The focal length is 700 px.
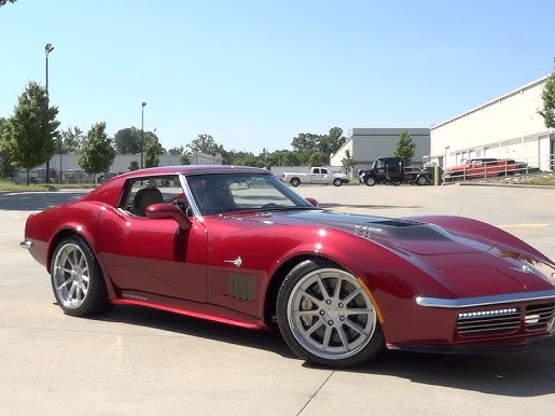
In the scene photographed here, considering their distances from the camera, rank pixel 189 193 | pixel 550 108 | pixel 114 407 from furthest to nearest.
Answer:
pixel 550 108
pixel 189 193
pixel 114 407

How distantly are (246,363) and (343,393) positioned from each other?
2.85 feet

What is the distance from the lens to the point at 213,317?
4.78m

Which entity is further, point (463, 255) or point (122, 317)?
point (122, 317)

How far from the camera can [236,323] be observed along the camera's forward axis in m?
4.63

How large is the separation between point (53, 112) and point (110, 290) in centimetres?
4939

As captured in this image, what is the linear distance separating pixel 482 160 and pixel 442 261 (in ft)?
152

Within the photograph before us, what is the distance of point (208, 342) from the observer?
5007mm

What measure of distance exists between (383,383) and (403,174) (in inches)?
1820

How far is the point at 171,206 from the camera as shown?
4922 millimetres

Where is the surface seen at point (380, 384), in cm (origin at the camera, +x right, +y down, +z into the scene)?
(59, 100, 394)

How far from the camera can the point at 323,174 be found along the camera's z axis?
5581 centimetres

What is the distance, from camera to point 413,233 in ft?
14.6

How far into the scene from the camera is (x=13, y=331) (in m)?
5.41

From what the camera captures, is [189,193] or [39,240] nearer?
[189,193]

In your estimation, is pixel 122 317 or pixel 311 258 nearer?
pixel 311 258

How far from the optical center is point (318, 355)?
4262 millimetres

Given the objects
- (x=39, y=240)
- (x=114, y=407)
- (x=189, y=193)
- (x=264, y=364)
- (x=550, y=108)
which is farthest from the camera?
(x=550, y=108)

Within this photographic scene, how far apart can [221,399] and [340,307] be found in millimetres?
923

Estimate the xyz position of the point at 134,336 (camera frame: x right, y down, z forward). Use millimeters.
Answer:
(-1064, 957, 5197)

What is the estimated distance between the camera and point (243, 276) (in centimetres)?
455

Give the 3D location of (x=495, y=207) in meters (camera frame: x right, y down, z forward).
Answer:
(6.72, -0.02, 21.39)

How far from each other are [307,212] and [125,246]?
143cm
